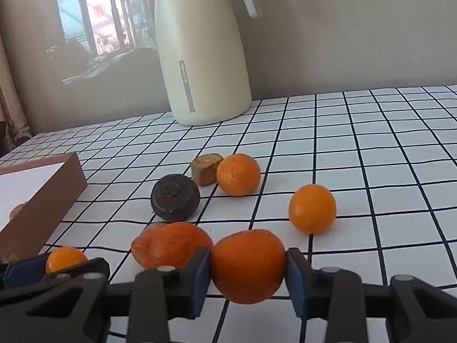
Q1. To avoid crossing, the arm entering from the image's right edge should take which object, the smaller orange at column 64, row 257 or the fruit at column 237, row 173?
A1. the fruit

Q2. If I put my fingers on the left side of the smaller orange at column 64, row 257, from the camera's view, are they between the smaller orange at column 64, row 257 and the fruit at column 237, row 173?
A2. no

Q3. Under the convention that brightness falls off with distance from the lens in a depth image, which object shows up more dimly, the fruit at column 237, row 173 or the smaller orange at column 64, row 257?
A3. the fruit

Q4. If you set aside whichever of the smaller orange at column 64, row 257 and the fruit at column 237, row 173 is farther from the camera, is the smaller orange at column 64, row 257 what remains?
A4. yes

